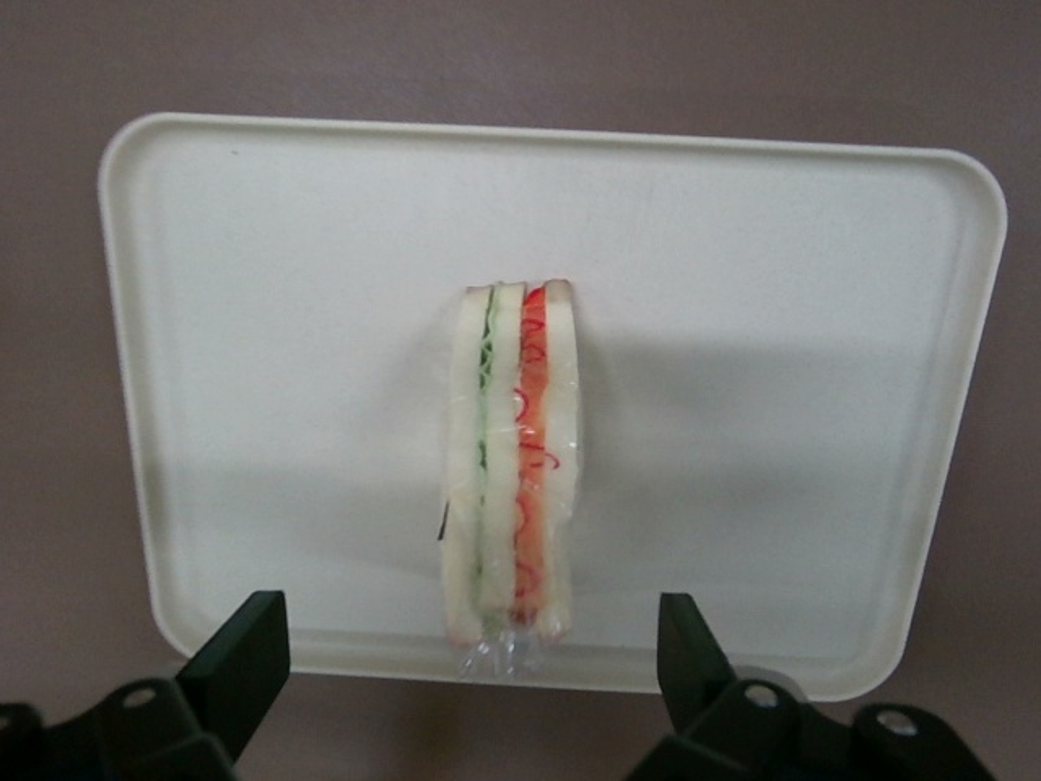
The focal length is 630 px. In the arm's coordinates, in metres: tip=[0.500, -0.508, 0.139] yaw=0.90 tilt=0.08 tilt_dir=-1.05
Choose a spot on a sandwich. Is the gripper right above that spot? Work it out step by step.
Sandwich: at (513, 462)
Spot straight below the gripper: (492, 520)
Offset right in the image ≈ 0.006 m
Offset up in the image ≈ 0.016 m
Image right, in the arm's axes = (cos(yaw), sin(yaw)) = (cos(0.90), sin(0.90)) = (0.622, 0.783)
Image up, in the arm's axes = (-sin(yaw), cos(yaw)) = (-0.783, 0.622)
Move = offset right × image right + offset up × image up = 0.006 × (0.622, 0.783) + 0.016 × (-0.783, 0.622) = (-0.009, 0.015) m
Goal = tip + move = (0.500, -0.508) + (-0.009, 0.015) = (0.491, -0.493) m
Length of the move = √((-0.009)² + 0.015²) = 0.017 m
Lined up (within 0.02 m)? 0.017 < 0.02, so yes
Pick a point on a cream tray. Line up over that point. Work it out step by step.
Cream tray: at (277, 326)
Spot straight below the gripper: (492, 520)
Offset right in the image ≈ -0.103 m
Offset up in the image ≈ 0.055 m
Image right, in the arm's axes = (cos(yaw), sin(yaw)) = (cos(0.90), sin(0.90)) = (0.622, 0.783)
Image up, in the arm's axes = (-sin(yaw), cos(yaw)) = (-0.783, 0.622)
Move = offset right × image right + offset up × image up = -0.103 × (0.622, 0.783) + 0.055 × (-0.783, 0.622) = (-0.107, -0.046) m
Goal = tip + move = (0.500, -0.508) + (-0.107, -0.046) = (0.393, -0.554) m
Length of the move = √((-0.107)² + (-0.046)²) = 0.116 m
Lined up already (within 0.02 m)? 0.116 ≥ 0.02, so no
